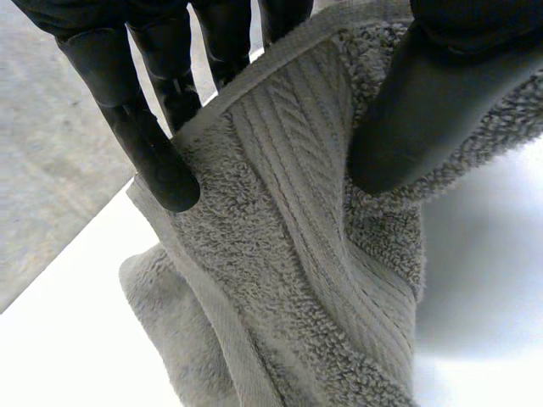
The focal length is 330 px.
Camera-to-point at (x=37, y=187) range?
Close to 22 inches.
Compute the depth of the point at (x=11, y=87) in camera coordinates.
I'd estimate 21 inches.
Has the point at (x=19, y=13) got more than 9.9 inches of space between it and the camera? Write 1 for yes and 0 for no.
1
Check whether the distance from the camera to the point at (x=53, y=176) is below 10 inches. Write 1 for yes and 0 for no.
0
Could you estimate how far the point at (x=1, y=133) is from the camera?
The point at (x=1, y=133) sits about 21 inches away.
